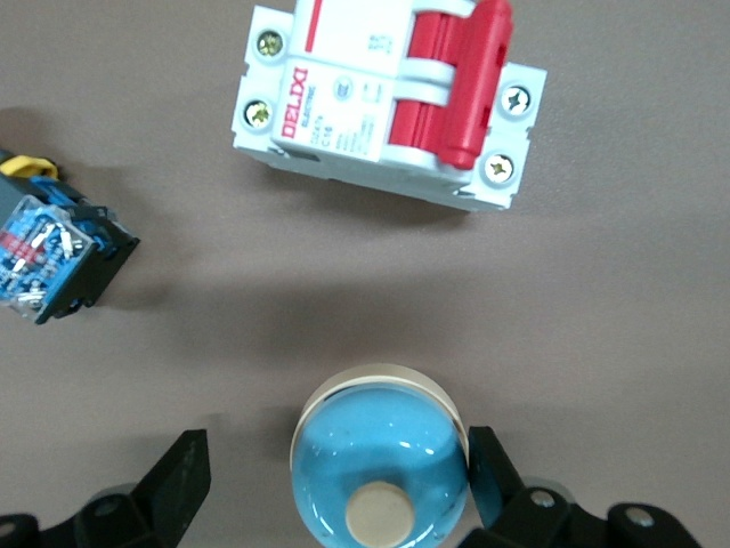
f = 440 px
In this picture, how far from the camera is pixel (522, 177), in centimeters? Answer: Depth: 15.4 centimeters.
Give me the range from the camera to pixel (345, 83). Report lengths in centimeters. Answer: The depth is 9.1 centimeters.
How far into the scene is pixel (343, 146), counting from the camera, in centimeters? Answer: 9.2 centimeters from the camera.
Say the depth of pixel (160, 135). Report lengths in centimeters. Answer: Around 15.4 centimeters.
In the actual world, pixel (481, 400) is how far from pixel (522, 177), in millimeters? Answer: Straight line: 82 millimeters.
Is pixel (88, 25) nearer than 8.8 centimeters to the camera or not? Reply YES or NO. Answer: NO
